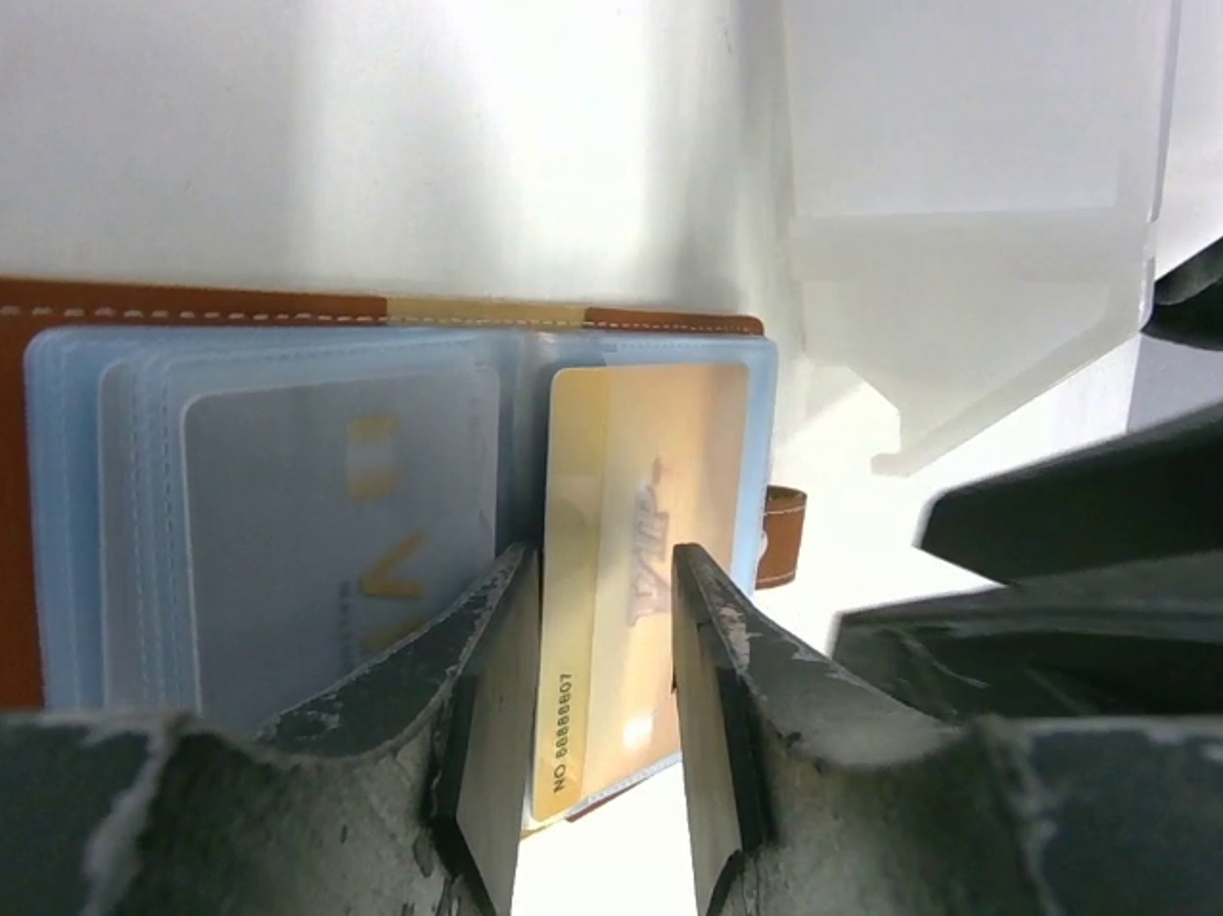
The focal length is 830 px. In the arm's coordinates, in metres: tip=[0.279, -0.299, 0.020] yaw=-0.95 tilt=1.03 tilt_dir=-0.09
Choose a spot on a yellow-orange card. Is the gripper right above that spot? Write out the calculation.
Yellow-orange card: at (648, 422)
Going straight down, the gripper lands at: (602, 561)
Gap right in the picture ~ 0.011 m
Gap up in the picture ~ 0.024 m
Picture right, in the arm's axes = (cos(yaw), sin(yaw)) = (cos(-0.95), sin(-0.95)) = (0.582, -0.813)
Picture up, in the arm's axes = (-sin(yaw), cos(yaw)) = (0.813, 0.582)
Move = gap right * picture right + gap up * picture up = 0.011 * (0.582, -0.813) + 0.024 * (0.813, 0.582) = (0.026, 0.005) m
Goal = tip + move = (0.279, -0.299) + (0.026, 0.005) = (0.305, -0.294) m
Distance to move = sqrt(0.026**2 + 0.005**2) = 0.026 m
Lined up (within 0.02 m)? 0.026 >= 0.02, so no
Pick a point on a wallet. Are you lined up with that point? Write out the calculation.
Wallet: at (213, 476)
Going straight down, the gripper lands at: (602, 561)
Gap right in the picture ~ -0.067 m
Gap up in the picture ~ 0.026 m
Picture right, in the arm's axes = (cos(yaw), sin(yaw)) = (cos(-0.95), sin(-0.95)) = (0.582, -0.813)
Picture up, in the arm's axes = (-sin(yaw), cos(yaw)) = (0.813, 0.582)
Move = gap right * picture right + gap up * picture up = -0.067 * (0.582, -0.813) + 0.026 * (0.813, 0.582) = (-0.018, 0.070) m
Goal = tip + move = (0.279, -0.299) + (-0.018, 0.070) = (0.261, -0.229) m
Distance to move = sqrt((-0.018)**2 + 0.070**2) = 0.072 m
Lined up (within 0.02 m)? 0.072 >= 0.02, so no
